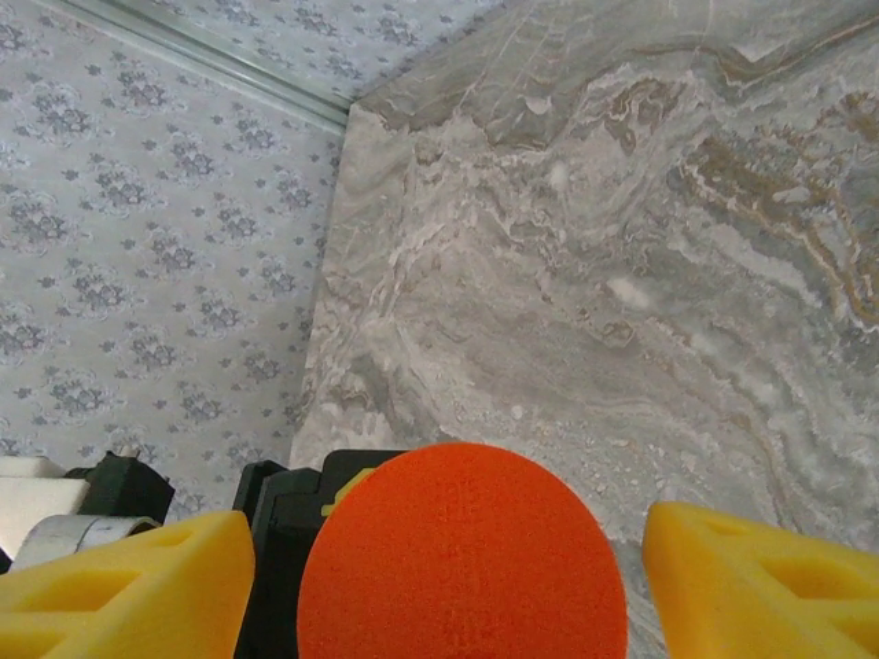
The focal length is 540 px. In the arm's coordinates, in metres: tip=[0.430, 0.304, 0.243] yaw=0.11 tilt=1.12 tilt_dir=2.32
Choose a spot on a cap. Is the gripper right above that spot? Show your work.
Cap: pixel (462, 549)
Where the gripper would land: (447, 533)
Error right in the picture ≈ 0.009 m
Error up in the picture ≈ -0.003 m
Picture right, in the arm's axes = (cos(yaw), sin(yaw)) = (cos(0.11), sin(0.11)) = (0.994, 0.110)
Picture up, in the arm's axes = (-sin(yaw), cos(yaw)) = (-0.110, 0.994)
Move = error right × picture right + error up × picture up = 0.009 × (0.994, 0.110) + (-0.003) × (-0.110, 0.994) = (0.009, -0.002) m
Target = tip + move = (0.430, 0.304) + (0.009, -0.002) = (0.439, 0.302) m
Length of the move = √(0.009² + (-0.002)²) = 0.009 m
Lined up (within 0.02 m)? 0.009 < 0.02, so yes
